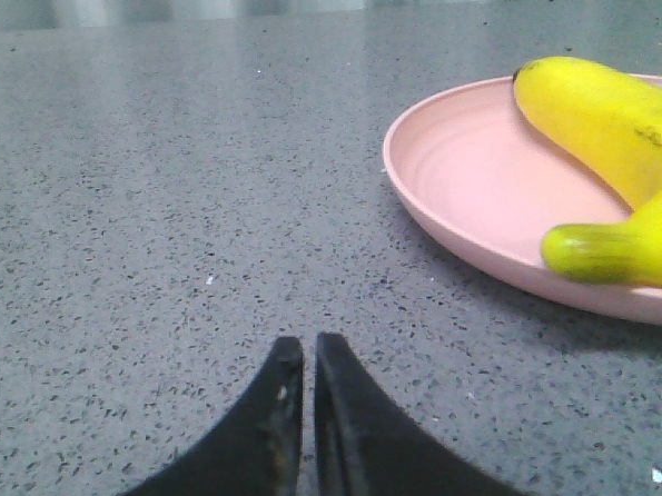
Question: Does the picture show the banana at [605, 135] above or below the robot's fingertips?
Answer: The banana at [605, 135] appears above the robot's fingertips in the picture.

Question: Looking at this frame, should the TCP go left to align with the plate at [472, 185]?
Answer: nope

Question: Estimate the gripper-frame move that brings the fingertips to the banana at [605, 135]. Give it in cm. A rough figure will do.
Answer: It's 13 centimeters to the right, 3 centimeters up and 14 centimeters forward.

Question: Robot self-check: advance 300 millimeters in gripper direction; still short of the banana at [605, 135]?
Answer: nope

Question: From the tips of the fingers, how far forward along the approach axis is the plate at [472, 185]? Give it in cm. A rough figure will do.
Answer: The plate at [472, 185]: 16 centimeters.

